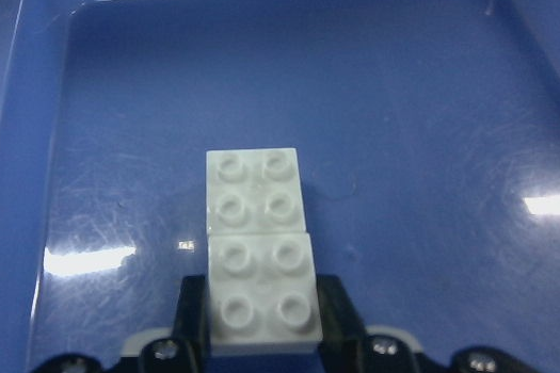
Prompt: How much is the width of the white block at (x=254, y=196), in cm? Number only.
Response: 3.2

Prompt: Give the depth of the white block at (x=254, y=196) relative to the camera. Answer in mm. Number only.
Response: 167

